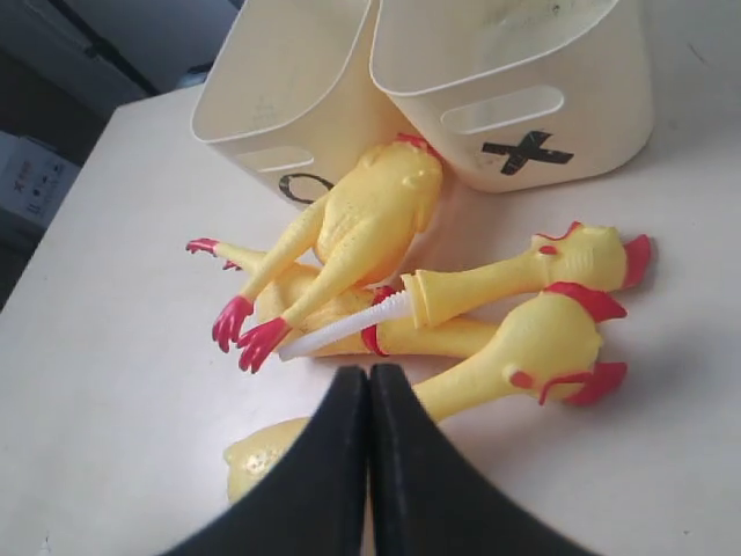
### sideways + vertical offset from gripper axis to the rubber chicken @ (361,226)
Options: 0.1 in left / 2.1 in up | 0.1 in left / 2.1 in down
0.1 in left / 2.1 in down

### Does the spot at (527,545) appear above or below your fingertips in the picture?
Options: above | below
below

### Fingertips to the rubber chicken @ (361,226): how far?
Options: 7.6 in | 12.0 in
12.0 in

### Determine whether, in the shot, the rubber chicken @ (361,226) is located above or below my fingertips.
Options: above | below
above

